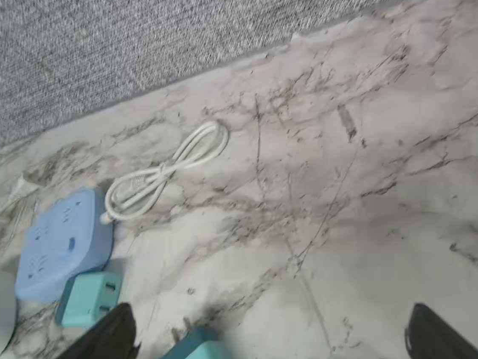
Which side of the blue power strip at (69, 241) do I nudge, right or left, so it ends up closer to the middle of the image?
left
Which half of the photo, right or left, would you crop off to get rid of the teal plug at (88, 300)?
left
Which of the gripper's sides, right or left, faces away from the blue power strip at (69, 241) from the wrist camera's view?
right
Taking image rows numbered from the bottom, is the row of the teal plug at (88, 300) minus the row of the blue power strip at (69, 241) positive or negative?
negative
